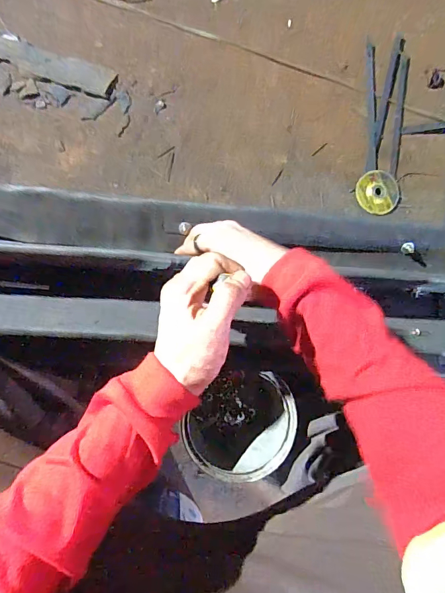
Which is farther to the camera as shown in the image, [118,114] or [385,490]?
[118,114]

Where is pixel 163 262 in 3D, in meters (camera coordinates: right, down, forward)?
(-0.063, -0.036, 0.394)

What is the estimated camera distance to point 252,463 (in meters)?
0.556

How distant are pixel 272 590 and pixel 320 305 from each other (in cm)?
25.6

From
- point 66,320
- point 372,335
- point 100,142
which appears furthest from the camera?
point 100,142

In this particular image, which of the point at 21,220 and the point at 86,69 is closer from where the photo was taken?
the point at 21,220

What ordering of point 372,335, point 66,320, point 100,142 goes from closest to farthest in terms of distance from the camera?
1. point 372,335
2. point 66,320
3. point 100,142

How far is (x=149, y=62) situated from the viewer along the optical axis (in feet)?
2.513

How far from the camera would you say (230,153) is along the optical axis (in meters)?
0.777

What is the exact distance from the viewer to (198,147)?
76.8 cm

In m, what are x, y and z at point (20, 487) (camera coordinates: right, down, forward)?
(-0.137, 0.129, 0.252)

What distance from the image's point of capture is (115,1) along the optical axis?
0.761m

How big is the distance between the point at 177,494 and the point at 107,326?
16.26 inches

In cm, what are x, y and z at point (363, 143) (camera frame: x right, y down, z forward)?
(30.3, -32.9, 80.1)

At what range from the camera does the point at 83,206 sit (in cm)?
43.6

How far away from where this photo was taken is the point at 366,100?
813mm

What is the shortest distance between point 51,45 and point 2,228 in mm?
531

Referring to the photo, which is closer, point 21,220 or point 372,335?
point 372,335

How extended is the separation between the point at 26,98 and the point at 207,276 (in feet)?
2.270

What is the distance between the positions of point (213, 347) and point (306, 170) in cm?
63.7

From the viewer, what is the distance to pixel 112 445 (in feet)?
0.855

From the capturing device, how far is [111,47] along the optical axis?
749 millimetres

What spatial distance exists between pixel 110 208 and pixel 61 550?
1.108 feet
